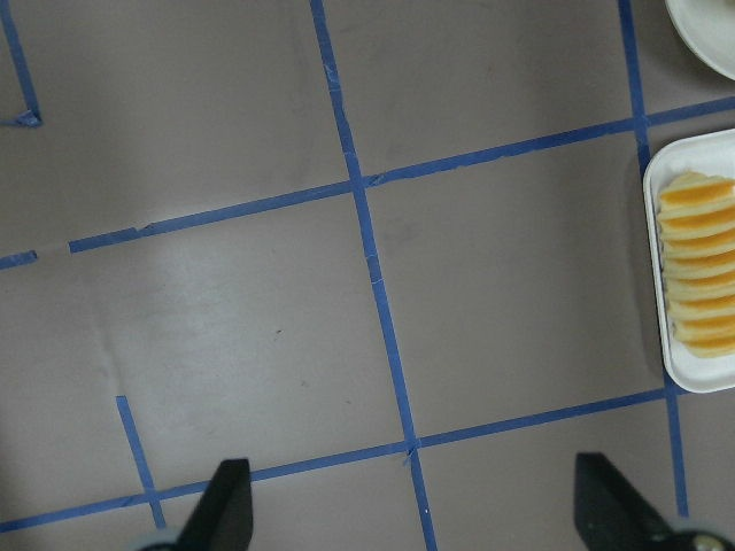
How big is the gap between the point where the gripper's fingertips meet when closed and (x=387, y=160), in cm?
32.3

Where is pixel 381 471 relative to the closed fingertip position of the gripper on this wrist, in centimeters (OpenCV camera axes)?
(-0.1, 12.3, 33.4)

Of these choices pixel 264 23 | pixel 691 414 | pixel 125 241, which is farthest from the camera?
pixel 691 414

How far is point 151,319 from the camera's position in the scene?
466 mm

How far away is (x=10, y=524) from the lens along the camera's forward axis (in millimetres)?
502

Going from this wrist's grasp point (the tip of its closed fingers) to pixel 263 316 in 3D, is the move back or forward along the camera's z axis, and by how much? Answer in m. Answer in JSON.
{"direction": "forward", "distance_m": 0.307}

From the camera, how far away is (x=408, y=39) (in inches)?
16.83

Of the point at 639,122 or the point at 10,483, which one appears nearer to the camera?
the point at 639,122

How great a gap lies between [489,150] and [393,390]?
8.85 inches

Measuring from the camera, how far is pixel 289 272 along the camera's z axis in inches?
18.12

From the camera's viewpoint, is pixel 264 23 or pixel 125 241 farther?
pixel 125 241

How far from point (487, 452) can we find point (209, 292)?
11.41 inches

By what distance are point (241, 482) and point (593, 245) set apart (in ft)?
1.318

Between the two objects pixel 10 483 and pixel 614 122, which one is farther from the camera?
pixel 10 483

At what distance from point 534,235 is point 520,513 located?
0.862ft

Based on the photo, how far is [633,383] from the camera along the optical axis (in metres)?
0.481

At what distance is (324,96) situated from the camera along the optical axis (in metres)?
0.435

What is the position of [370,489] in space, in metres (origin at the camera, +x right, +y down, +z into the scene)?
(0.000, 0.199, 0.497)

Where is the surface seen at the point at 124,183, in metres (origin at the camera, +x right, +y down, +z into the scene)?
(-0.204, -0.077, 0.445)

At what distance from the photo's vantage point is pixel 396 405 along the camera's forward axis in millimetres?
483

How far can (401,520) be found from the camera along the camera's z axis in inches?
19.81

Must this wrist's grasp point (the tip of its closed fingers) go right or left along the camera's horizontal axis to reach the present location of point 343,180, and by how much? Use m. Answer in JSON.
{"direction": "left", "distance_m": 0.033}

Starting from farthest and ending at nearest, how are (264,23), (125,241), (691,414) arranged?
(691,414) > (125,241) > (264,23)

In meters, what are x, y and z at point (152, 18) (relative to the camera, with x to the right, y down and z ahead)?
(-0.173, -0.204, 0.423)

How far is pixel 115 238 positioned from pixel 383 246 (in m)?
0.227

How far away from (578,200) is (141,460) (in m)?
0.453

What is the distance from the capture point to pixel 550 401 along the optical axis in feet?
1.585
